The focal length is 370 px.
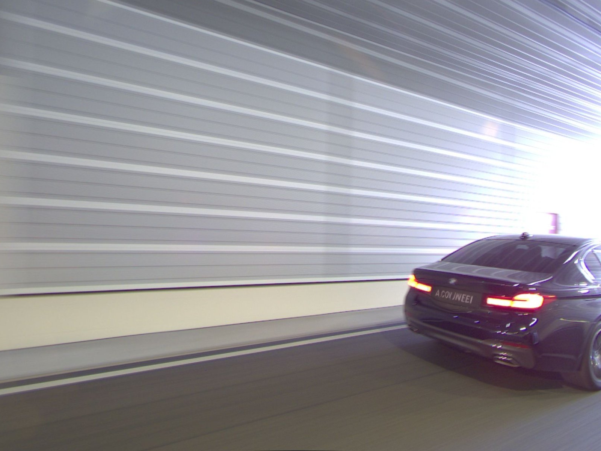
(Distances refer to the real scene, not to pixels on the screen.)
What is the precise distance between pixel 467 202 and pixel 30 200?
26.2 ft

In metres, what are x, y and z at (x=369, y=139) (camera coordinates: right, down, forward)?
(1.30, -1.55, 6.90)

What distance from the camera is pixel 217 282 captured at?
5467mm

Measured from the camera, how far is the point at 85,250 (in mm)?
4598

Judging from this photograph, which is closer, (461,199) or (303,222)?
(303,222)

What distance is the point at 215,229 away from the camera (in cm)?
542

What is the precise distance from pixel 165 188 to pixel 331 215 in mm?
2788

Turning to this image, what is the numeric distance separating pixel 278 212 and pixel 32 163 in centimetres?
327

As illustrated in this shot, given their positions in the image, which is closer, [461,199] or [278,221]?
[278,221]

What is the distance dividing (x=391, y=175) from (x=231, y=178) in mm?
3226

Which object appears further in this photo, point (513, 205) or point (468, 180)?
point (513, 205)

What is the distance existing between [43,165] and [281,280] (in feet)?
11.6

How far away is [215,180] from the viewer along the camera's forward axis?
17.7 ft

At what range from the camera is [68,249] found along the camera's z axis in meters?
4.49

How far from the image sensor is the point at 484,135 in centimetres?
867

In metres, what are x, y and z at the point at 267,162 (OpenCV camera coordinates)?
(-0.52, -0.95, 5.82)

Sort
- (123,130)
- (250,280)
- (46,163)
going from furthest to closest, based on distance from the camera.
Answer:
(250,280)
(123,130)
(46,163)

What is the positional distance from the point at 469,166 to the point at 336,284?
4301mm

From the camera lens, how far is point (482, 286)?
9.88 feet

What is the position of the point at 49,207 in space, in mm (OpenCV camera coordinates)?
(-3003, -207, 4425)

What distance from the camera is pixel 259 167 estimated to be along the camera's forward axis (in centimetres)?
581

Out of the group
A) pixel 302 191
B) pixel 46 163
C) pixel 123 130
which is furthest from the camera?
pixel 302 191

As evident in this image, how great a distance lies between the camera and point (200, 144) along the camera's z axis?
5305 millimetres
